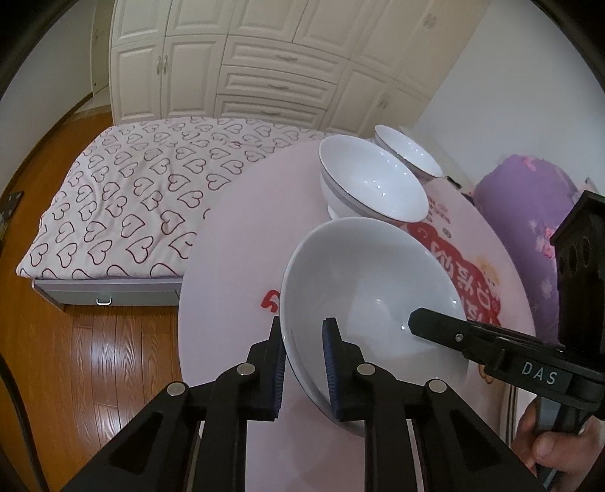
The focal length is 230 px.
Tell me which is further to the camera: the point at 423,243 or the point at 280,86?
the point at 280,86

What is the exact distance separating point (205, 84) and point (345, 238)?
1596mm

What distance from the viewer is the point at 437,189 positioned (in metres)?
0.414

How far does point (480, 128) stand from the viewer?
1.036 m

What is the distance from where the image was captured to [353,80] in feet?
4.053

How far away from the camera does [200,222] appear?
27.37 inches

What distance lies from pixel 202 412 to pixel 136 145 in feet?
3.869

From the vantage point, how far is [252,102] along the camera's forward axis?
129.8 cm

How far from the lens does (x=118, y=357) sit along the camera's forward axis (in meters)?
0.663

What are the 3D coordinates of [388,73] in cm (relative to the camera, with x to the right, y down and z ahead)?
(59.0, -131.5, 117.9)

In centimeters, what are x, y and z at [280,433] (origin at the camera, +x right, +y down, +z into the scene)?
(-1.7, 12.5, 14.2)

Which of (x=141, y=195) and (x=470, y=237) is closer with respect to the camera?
(x=470, y=237)

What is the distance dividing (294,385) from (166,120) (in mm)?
1356

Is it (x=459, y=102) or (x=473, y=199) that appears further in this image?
(x=459, y=102)

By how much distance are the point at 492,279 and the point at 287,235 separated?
383 mm

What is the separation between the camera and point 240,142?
96.6 centimetres

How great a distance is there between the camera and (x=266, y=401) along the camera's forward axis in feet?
0.215

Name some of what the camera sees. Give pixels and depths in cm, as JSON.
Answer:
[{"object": "round pink table", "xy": [241, 227], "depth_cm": 21.4}, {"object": "smaller footed bowl", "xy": [410, 153], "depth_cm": 34.0}, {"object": "plain white bowl", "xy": [374, 298], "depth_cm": 16.9}, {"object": "white wardrobe", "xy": [264, 60], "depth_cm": 104.1}, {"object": "heart-print cover", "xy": [129, 197], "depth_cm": 65.5}, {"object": "banded bowl", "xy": [372, 181], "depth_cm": 26.8}]
